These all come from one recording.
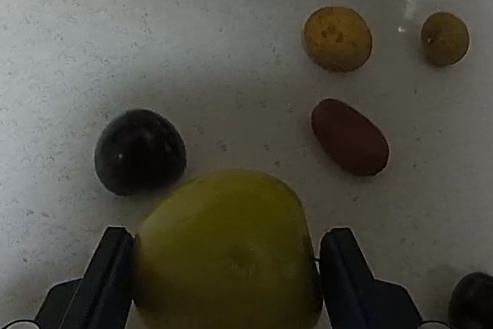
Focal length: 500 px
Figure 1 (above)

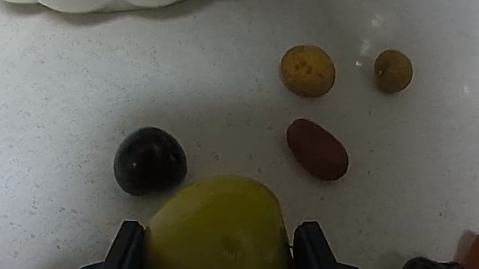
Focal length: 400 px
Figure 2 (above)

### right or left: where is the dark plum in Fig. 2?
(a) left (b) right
a

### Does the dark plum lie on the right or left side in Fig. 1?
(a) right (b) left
b

